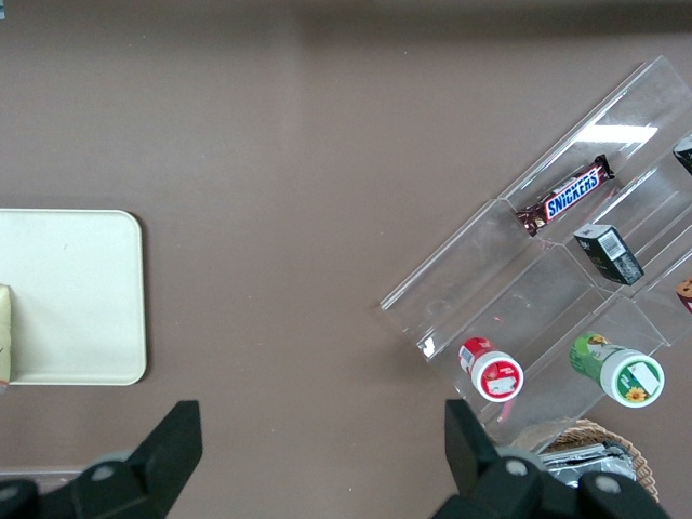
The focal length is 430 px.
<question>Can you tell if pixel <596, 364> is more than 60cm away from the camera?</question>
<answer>No.</answer>
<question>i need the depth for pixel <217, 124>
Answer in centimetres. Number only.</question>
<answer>59.7</answer>
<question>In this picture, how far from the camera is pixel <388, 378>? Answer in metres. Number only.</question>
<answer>0.630</answer>
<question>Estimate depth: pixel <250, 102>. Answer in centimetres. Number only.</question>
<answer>59.4</answer>
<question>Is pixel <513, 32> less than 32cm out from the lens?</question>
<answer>No.</answer>
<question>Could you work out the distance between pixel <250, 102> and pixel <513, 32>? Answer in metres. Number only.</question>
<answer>0.372</answer>
